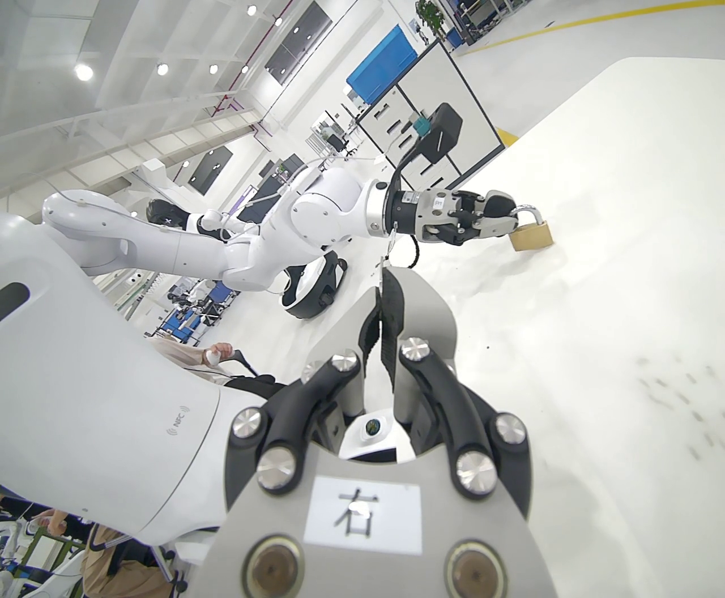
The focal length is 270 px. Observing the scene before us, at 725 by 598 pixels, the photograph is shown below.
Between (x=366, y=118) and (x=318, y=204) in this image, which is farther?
(x=366, y=118)

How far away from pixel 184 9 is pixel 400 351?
562.9 centimetres

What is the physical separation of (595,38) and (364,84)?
86.33 inches

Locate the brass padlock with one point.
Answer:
[531,233]

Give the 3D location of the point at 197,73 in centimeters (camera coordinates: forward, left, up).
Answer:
(452.7, 316.4, 382.4)

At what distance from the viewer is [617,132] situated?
355mm

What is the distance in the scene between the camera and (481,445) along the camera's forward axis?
0.201ft

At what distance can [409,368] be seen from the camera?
0.276 ft

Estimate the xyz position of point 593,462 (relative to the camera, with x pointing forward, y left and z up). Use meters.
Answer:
(0.188, -0.161, -0.130)

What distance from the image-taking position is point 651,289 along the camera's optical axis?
0.735ft

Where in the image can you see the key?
(381, 264)

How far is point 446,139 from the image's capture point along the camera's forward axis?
0.889 ft

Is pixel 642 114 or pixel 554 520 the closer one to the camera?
pixel 554 520

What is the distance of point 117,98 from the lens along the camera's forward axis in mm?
3454

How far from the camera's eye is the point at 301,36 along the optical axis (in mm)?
5319

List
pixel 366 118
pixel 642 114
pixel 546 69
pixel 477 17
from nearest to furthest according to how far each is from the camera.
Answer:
1. pixel 642 114
2. pixel 366 118
3. pixel 546 69
4. pixel 477 17

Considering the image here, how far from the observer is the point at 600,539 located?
0.523ft

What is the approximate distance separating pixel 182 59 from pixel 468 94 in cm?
483.5

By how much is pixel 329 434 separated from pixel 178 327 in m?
5.333
